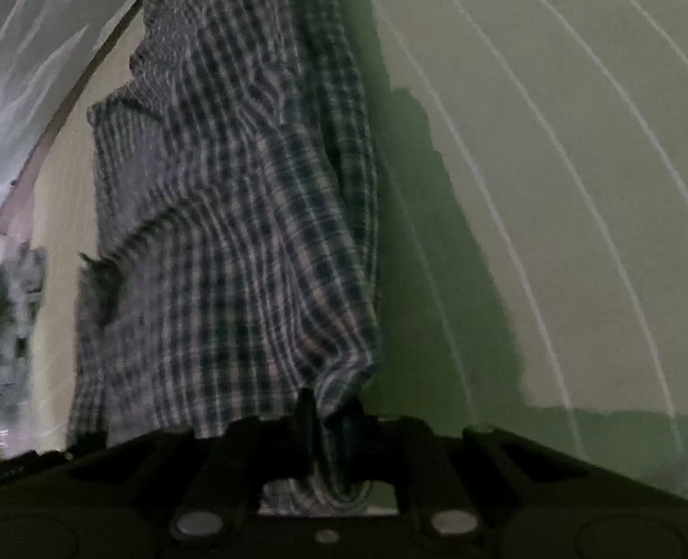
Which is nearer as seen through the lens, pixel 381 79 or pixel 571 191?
pixel 571 191

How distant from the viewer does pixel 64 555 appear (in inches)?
1.59

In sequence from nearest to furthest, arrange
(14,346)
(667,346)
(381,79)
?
(667,346) → (381,79) → (14,346)

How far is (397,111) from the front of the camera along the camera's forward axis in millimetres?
215

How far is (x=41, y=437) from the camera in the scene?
558 millimetres

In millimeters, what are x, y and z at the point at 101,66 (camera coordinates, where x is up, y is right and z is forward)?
(376, -417, 598)

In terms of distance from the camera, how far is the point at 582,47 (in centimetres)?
15.6

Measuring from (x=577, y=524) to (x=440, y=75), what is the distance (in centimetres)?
20.8

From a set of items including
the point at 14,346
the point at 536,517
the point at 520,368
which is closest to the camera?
the point at 536,517

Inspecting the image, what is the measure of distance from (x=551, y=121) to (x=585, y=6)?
0.224 feet

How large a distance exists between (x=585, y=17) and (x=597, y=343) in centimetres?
15.2

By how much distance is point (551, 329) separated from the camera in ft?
0.54

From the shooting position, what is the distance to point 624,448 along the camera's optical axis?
13.4 centimetres

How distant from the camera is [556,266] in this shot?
0.542 feet

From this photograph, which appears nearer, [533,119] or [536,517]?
[536,517]

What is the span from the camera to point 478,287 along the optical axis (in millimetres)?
182

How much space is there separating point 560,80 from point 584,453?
161 millimetres

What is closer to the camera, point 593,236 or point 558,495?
point 558,495

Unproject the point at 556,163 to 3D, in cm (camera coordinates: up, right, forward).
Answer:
(5.1, 9.2, 16.7)

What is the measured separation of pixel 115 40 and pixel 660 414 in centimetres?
79.9

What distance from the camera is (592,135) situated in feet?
0.52

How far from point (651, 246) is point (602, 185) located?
3.3cm

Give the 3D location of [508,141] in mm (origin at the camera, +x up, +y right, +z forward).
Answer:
(63, 74, 179)
